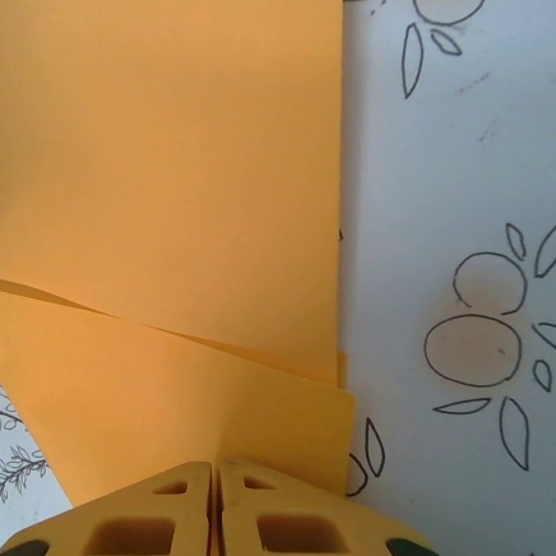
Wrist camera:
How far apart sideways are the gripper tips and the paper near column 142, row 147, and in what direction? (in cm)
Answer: left 1.4 cm
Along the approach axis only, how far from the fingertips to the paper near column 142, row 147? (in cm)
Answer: 2.9 cm
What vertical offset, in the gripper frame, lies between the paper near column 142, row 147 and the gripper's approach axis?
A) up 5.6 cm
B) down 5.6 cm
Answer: A
